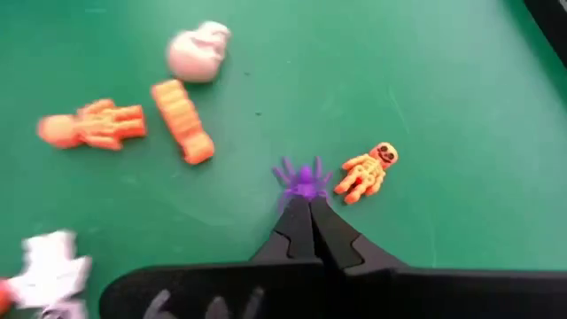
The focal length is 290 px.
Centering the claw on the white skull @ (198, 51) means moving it 2.0 inches to the left and 2.2 inches up.
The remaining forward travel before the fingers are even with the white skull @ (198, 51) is 1.7 inches.
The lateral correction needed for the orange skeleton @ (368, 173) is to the right.
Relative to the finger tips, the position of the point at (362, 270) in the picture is lower.
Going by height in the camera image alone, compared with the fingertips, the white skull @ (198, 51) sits higher.
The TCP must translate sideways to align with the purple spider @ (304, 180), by 0.1 inches to the left.
